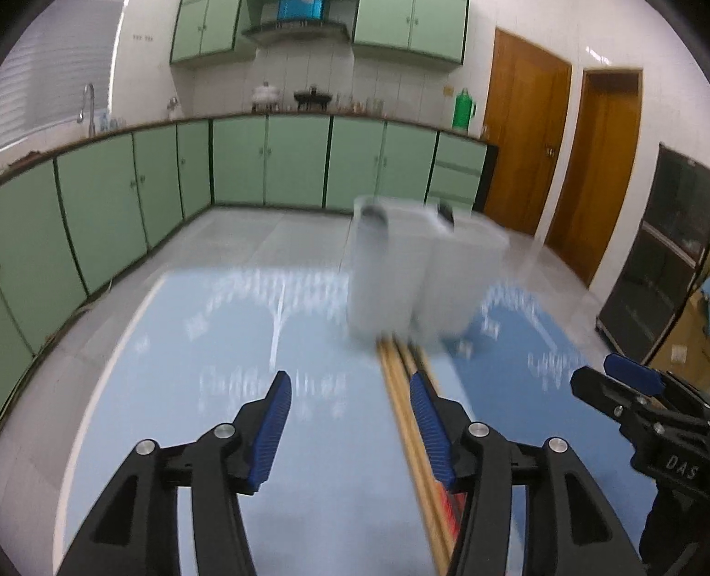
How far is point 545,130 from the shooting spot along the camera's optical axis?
6.251 feet

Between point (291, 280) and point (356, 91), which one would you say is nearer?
point (291, 280)

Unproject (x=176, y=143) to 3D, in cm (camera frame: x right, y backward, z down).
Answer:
(-111.2, -133.9, -93.3)

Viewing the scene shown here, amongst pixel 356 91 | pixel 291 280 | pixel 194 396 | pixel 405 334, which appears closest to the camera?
pixel 194 396

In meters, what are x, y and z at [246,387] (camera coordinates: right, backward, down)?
(-0.092, -0.214, 0.083)

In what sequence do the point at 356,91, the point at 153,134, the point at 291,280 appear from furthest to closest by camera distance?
1. the point at 356,91
2. the point at 153,134
3. the point at 291,280

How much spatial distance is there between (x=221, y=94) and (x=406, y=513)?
2.950 metres

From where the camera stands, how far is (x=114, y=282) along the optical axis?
1.082m

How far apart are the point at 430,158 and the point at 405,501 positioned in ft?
6.481

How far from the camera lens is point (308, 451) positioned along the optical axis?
6.93 inches

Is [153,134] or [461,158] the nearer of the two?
[153,134]

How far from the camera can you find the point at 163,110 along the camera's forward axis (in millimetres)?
1580

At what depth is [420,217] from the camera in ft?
0.862

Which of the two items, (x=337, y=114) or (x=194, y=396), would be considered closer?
(x=194, y=396)

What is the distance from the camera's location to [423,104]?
1.970 m

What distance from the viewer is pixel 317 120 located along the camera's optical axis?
1662 millimetres

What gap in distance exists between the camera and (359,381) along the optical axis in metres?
0.237

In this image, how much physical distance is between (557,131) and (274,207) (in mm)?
2747

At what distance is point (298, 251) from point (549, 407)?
143.3 cm

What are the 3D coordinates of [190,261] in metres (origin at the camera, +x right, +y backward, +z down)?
(-0.881, -1.328, -0.155)

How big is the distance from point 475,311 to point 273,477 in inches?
9.83

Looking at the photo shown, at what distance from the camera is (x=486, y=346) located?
291 millimetres

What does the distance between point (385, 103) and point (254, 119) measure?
3.563ft
